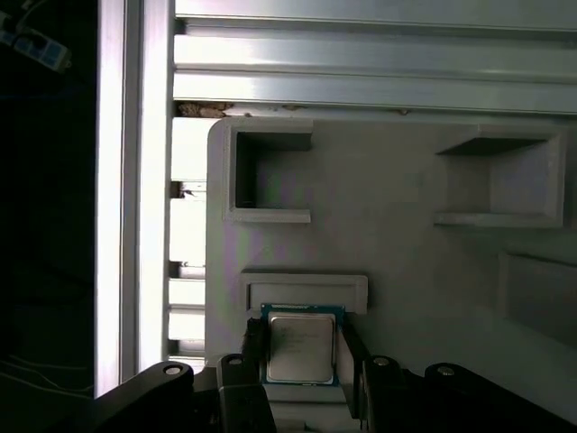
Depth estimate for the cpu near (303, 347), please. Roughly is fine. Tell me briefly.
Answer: About 6 in from the camera.
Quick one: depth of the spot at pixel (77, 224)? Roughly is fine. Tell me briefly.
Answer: Close to 40 in.
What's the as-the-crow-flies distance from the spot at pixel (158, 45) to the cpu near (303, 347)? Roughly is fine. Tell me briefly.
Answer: Just about 6 in.
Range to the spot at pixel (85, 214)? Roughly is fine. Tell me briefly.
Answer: That's 40 in.
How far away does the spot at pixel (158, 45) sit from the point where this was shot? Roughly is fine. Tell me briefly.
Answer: Roughly 7 in from the viewpoint.
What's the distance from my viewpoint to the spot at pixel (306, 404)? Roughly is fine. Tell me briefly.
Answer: Roughly 7 in.
